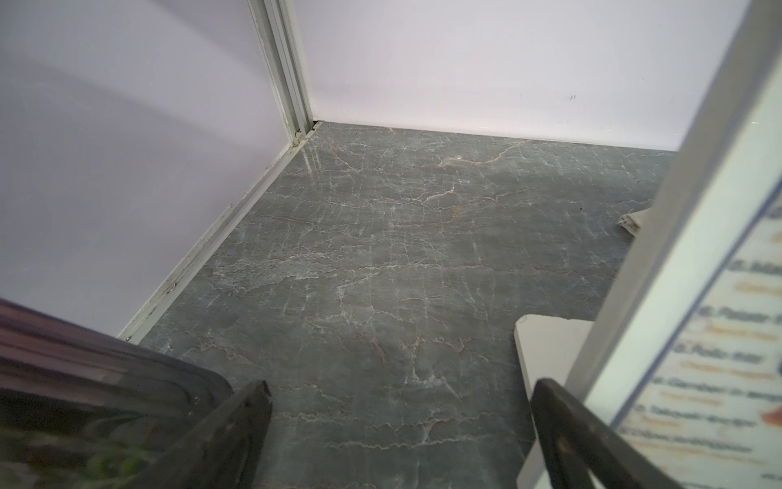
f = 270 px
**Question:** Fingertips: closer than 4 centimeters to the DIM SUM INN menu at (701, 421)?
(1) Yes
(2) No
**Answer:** (2)

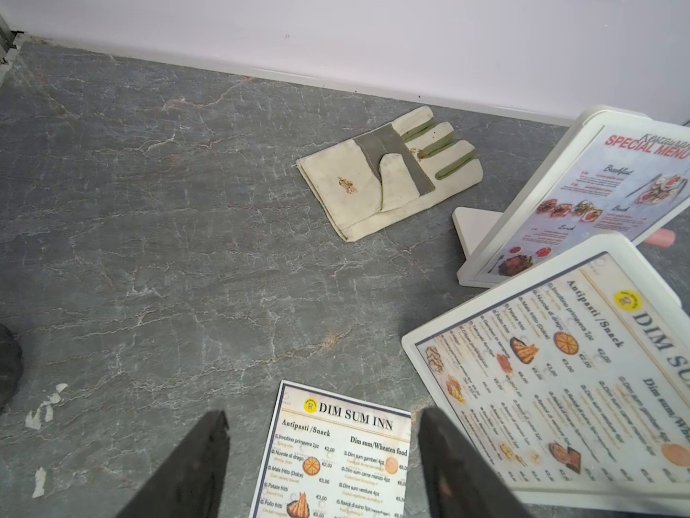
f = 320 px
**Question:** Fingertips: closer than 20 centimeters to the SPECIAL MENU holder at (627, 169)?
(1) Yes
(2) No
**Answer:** (2)

